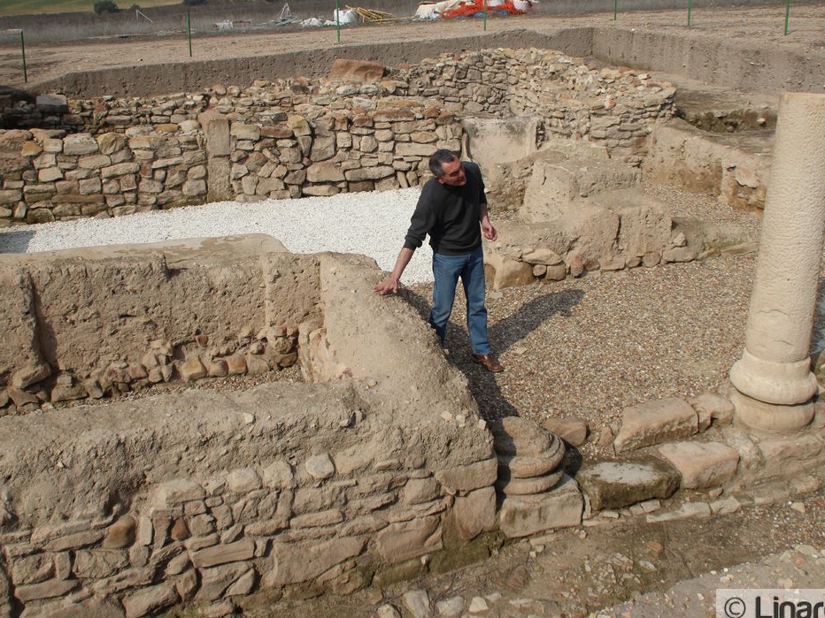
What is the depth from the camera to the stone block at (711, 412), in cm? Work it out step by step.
Edges: (697, 415), (731, 403)
Real size across the line of sight ≈ 24.2 cm
Apparent size = √((731 - 697)² + (415 - 403)²) = 36 px
Focal length ≈ 820 px
Distance from the camera = focal length × real size / apparent size = 820 × 24.2 / 36 = 551.2 cm
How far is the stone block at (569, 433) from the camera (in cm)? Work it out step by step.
Edges: (547, 418), (583, 444)
Real size across the line of sight ≈ 28.2 cm
Apparent size = √((583 - 547)² + (444 - 418)²) = 44 px
Distance from the camera = focal length × real size / apparent size = 820 × 28.2 / 44 = 525.5 cm
